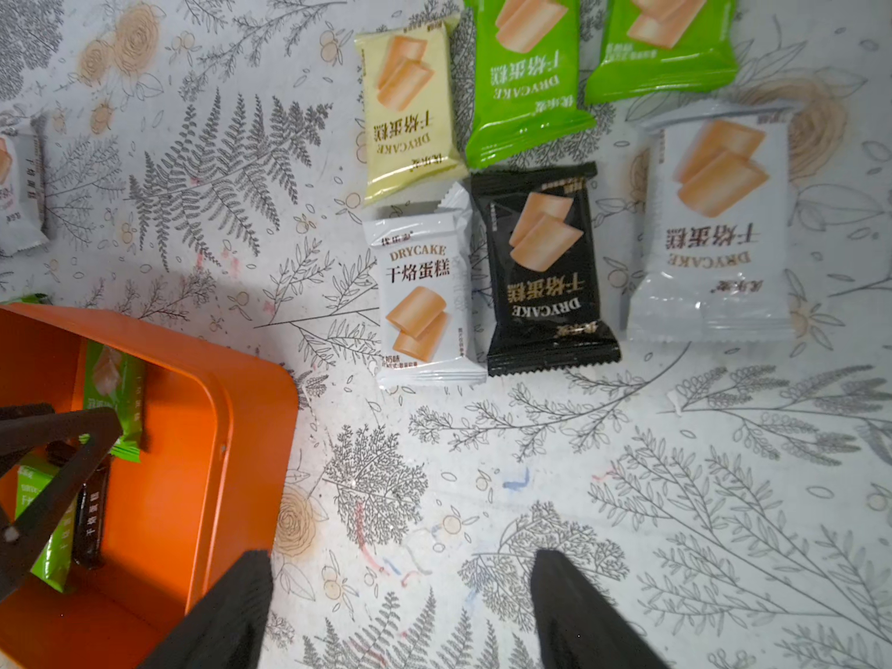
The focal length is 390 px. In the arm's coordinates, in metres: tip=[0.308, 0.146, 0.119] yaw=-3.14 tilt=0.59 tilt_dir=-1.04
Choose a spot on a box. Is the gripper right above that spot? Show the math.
Box: at (174, 483)
Spot straight below the gripper: (471, 466)
Offset right in the image ≈ -0.194 m
Offset up in the image ≈ -0.027 m
Image right, in the arm's axes = (cos(yaw), sin(yaw)) = (cos(-3.14), sin(-3.14)) = (-1.000, -0.002)
Image up, in the arm's axes = (-sin(yaw), cos(yaw)) = (0.002, -1.000)
Move = offset right × image right + offset up × image up = -0.194 × (-1.000, -0.002) + (-0.027) × (0.002, -1.000) = (0.194, 0.027) m
Target = tip + move = (0.308, 0.146) + (0.194, 0.027) = (0.502, 0.173) m
Distance to move = √(0.194² + 0.027²) = 0.196 m
Lined up (within 0.02 m)? 0.196 ≥ 0.02, so no
